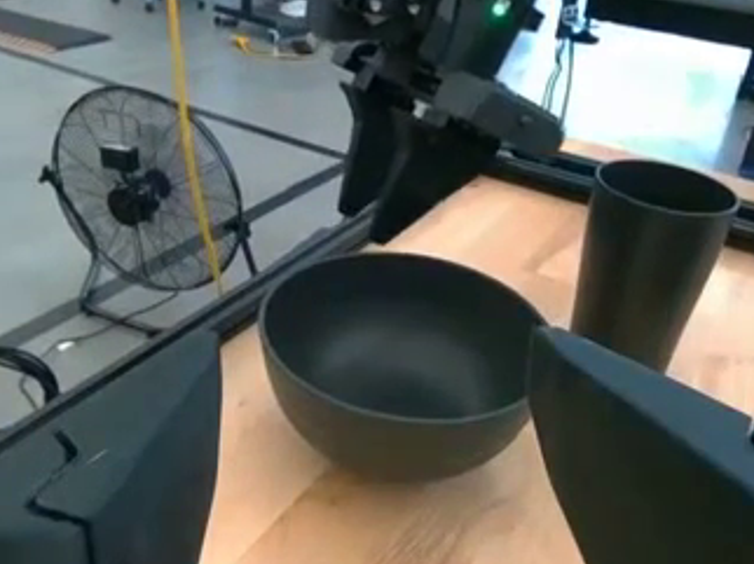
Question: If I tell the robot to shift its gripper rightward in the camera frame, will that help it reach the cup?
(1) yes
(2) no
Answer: (1)

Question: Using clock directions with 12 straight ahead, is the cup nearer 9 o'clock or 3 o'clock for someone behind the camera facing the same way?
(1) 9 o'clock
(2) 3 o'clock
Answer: (2)

